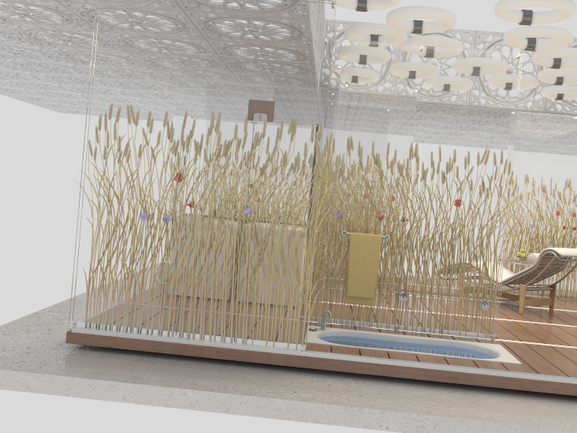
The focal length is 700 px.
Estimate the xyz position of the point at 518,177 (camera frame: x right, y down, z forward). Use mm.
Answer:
(3285, -564, 9990)

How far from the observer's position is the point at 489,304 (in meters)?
6.36

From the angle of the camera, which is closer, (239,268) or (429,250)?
(239,268)

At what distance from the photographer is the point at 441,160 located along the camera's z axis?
250 inches

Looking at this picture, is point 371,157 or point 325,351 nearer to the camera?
point 325,351

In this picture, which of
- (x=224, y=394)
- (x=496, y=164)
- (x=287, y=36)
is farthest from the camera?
(x=496, y=164)

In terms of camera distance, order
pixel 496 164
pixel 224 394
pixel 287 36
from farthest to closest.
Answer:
pixel 496 164 → pixel 287 36 → pixel 224 394

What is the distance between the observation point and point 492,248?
6340 millimetres

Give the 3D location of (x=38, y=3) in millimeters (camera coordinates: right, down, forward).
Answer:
(-2450, -2083, 6798)

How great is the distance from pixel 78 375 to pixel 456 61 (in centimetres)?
415

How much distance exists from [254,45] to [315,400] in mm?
2570

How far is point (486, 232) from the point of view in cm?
634

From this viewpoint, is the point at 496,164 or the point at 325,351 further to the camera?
the point at 496,164

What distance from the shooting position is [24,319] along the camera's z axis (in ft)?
20.6

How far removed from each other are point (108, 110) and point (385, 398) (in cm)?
291

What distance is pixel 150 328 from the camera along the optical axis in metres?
5.27

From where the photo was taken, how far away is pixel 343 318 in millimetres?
6440

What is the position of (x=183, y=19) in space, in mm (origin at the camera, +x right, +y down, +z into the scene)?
(-786, -1472, 5191)

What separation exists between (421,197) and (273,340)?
6.75ft

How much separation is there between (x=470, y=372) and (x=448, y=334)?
4.04ft

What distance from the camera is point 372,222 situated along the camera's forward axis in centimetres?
640

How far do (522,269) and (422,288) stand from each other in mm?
4208

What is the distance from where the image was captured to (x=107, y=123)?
525cm
